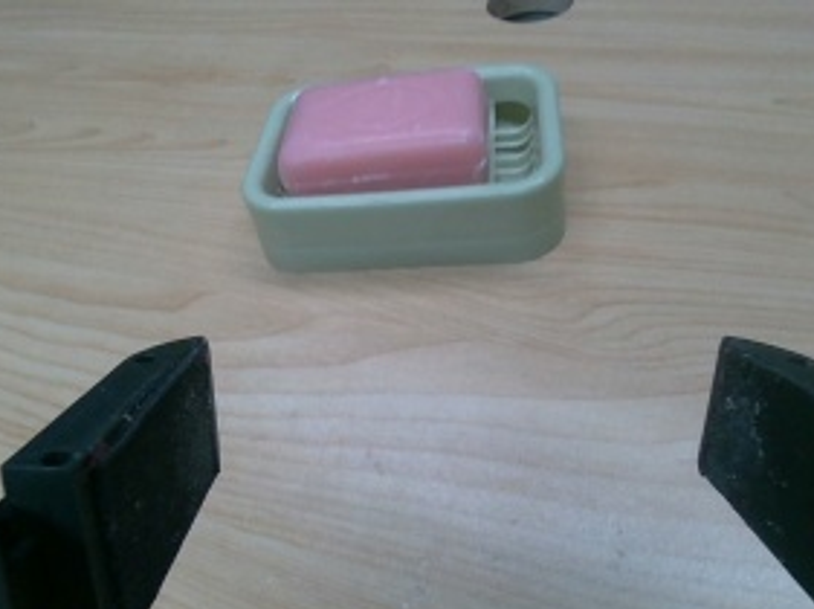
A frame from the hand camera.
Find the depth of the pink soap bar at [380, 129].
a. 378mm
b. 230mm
b. 230mm

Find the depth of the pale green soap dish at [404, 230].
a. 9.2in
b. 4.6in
a. 9.2in

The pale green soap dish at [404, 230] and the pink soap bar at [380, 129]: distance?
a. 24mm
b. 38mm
b. 38mm

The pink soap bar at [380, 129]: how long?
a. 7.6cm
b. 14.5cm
a. 7.6cm

